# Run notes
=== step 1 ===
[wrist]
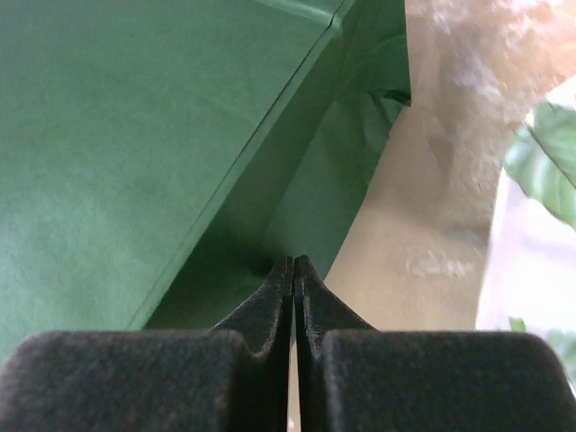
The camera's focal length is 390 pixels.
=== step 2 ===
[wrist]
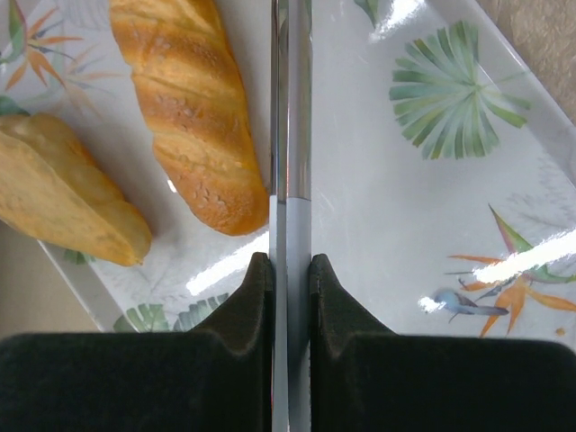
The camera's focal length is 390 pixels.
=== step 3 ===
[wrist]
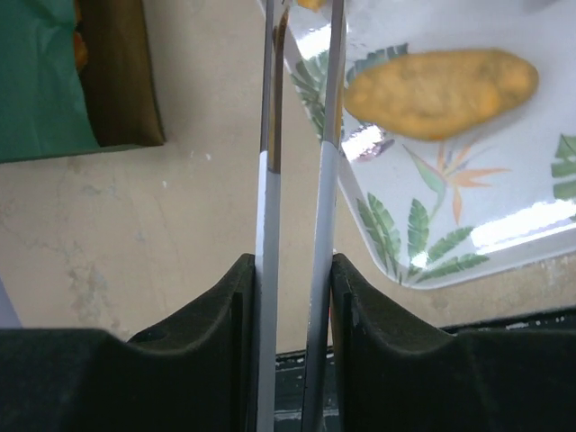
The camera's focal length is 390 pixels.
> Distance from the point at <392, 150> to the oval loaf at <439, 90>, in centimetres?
7.2 centimeters
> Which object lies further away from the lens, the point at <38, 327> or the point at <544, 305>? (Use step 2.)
The point at <38, 327>
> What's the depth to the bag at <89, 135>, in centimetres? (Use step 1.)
13.0 centimeters
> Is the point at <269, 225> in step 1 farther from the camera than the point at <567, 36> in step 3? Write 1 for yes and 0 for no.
0
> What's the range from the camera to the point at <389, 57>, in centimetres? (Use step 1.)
15.7 centimeters
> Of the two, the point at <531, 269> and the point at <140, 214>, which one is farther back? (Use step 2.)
The point at <140, 214>
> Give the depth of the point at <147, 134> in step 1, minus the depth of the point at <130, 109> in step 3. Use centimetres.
-29.5 centimeters
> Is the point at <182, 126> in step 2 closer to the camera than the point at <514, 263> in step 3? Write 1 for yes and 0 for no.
1
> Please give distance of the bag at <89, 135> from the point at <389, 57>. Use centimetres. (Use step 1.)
11.7 centimeters
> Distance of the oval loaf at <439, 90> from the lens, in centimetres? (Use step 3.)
26.5 centimeters
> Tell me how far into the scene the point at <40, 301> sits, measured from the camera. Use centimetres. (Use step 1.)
11.5 centimeters
